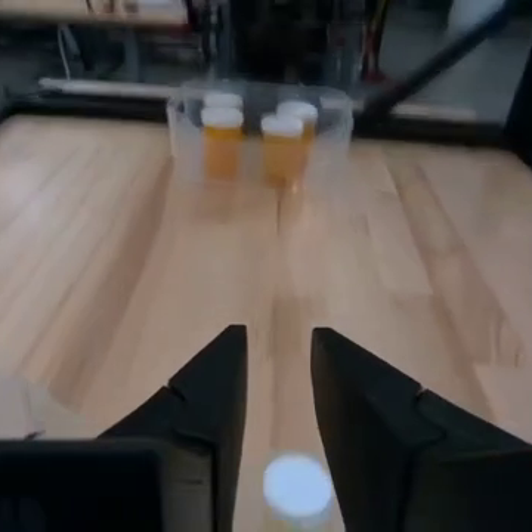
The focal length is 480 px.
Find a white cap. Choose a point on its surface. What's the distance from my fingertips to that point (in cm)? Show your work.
Where the fingertips would meet: at (287, 355), depth ~ 11.0 cm
White cap: at (284, 126), depth ~ 49.9 cm
Forward = object depth - fingertip depth = 49.9 - 11.0 = 38.9 cm
Right of the fingertips ~ 3.3 cm
Down from the fingertips ~ -17.1 cm
Straight-line distance = sqrt(forward**2 + right**2 + down**2) = sqrt(38.9**2 + 3.3**2 + (-17.1)**2) = 42.6 cm
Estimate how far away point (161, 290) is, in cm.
37.3
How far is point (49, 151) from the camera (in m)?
0.584
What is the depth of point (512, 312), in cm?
37.8
